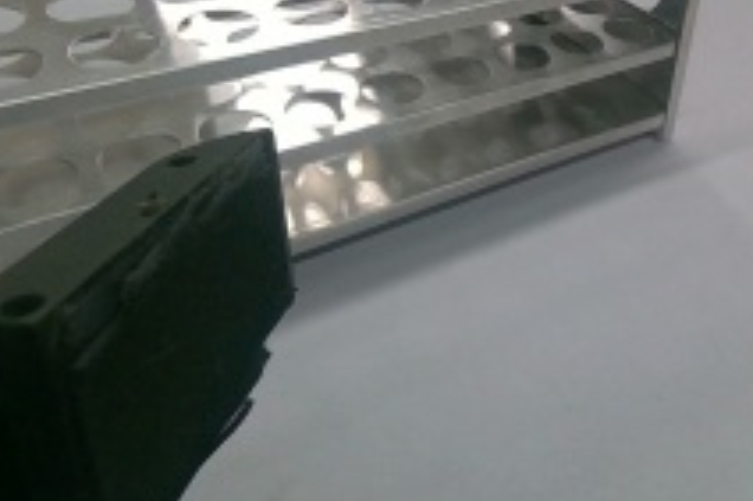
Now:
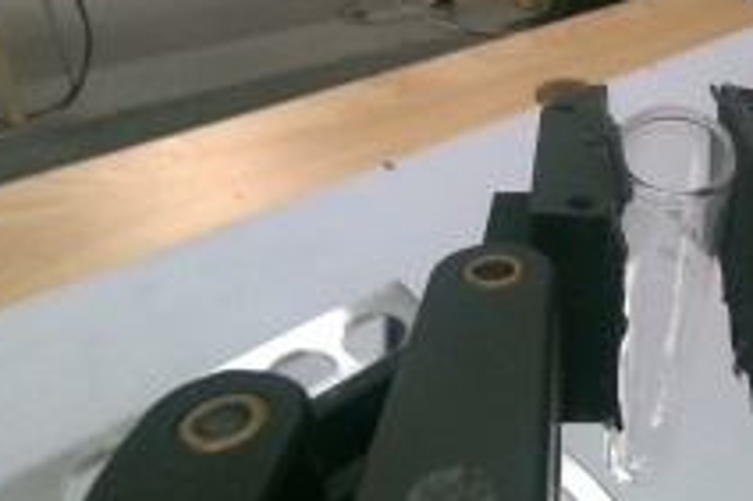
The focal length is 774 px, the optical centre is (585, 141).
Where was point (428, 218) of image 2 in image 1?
out of view
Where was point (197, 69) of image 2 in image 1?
hidden
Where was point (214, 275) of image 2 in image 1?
out of view
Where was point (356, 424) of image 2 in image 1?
on the gripper
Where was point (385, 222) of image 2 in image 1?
out of view
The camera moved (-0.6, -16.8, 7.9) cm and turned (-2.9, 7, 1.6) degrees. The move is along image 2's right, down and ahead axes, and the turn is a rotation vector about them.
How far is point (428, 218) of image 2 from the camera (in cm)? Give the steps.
Same point in image 1: out of view, so can't triangulate
Estimated depth ≈ 36.6 cm
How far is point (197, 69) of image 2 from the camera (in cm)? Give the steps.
Same point in image 1: hidden, so can't triangulate
Estimated depth ≈ 160.8 cm
